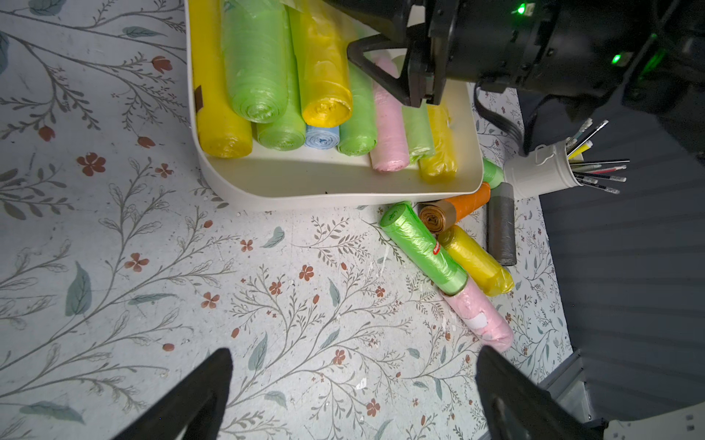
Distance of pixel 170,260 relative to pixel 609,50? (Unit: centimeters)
33.5 cm

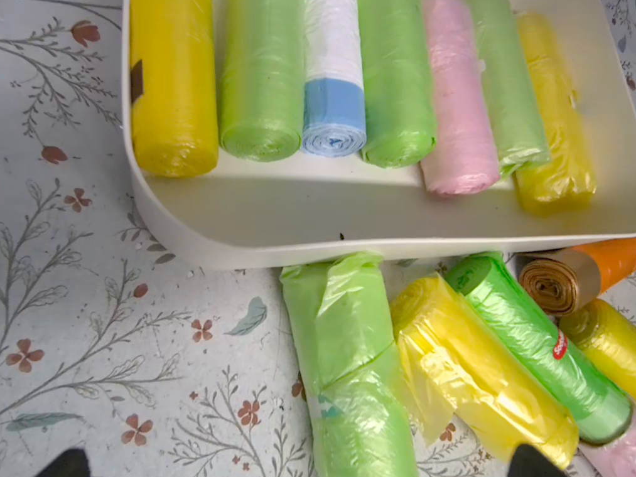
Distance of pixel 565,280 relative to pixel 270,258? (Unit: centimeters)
23.1 cm

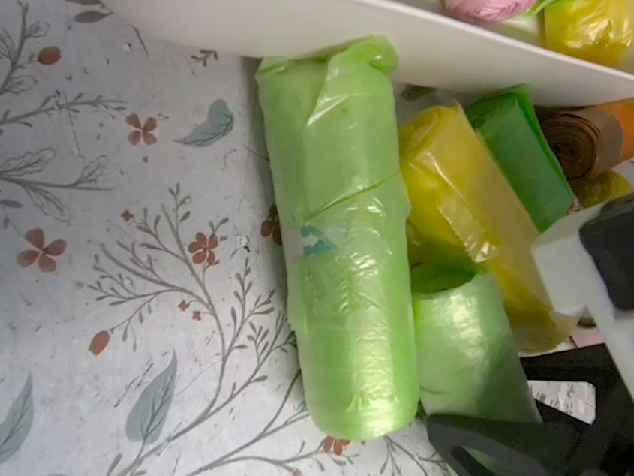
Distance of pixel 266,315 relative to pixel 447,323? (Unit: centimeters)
7.7 cm

